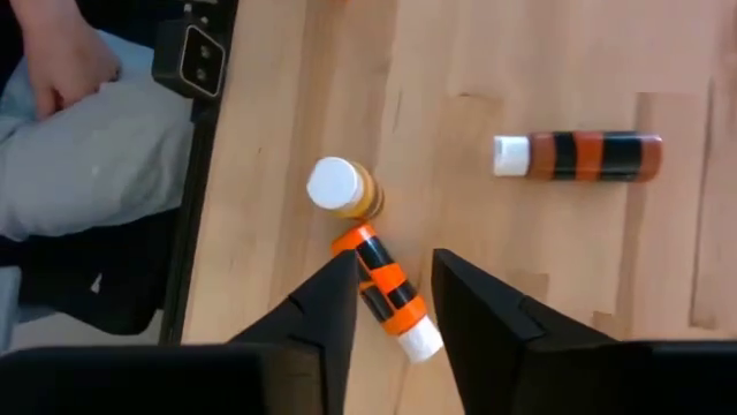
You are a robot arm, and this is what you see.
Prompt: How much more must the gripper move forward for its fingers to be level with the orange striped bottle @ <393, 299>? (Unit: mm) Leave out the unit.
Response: 113

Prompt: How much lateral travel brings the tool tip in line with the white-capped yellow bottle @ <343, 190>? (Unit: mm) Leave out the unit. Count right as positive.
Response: -22

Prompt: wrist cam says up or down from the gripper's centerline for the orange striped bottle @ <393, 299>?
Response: down

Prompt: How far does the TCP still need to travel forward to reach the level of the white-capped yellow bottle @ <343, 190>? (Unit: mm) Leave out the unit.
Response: 86

